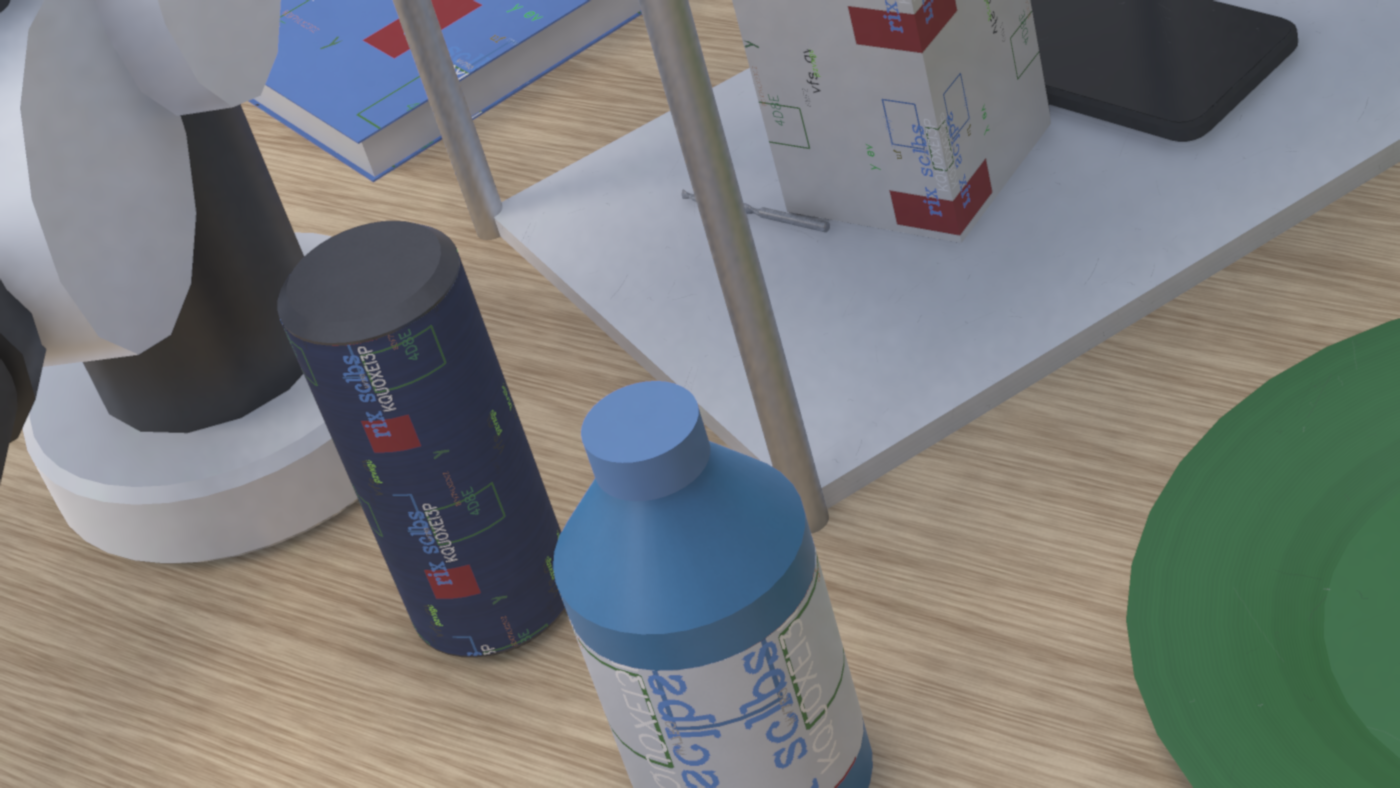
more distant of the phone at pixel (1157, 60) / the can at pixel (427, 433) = phone
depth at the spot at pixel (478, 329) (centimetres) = 70.5
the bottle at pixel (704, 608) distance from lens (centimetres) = 61.6
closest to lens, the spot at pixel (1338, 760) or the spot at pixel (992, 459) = spot at pixel (1338, 760)
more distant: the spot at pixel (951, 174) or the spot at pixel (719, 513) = spot at pixel (951, 174)
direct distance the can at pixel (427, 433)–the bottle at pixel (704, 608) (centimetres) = 12.2
